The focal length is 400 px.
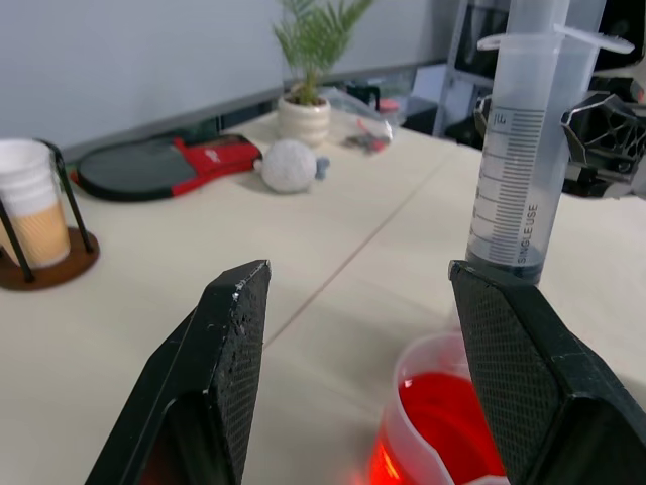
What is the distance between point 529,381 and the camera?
65mm

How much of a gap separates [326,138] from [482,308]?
71.1cm

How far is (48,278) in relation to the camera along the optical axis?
1.273ft

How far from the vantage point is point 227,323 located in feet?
0.223

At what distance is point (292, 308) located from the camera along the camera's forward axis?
0.403 metres

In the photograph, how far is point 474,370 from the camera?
0.288ft

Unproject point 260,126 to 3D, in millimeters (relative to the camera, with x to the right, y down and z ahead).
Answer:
(-118, -227, 778)

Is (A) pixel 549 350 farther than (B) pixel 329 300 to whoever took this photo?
No

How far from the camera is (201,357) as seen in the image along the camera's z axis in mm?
62

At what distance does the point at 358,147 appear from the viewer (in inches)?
29.38

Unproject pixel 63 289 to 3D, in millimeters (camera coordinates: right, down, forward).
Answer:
(-260, 46, 398)

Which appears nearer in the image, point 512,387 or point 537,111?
point 512,387

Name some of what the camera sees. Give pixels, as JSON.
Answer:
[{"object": "red-and-black paddle case", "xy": [151, 171]}]

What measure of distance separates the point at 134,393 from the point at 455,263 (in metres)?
0.080

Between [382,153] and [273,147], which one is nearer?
[273,147]

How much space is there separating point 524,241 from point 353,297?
0.248 metres

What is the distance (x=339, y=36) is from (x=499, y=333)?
680 mm

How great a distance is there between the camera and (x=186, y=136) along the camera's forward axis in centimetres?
66.1
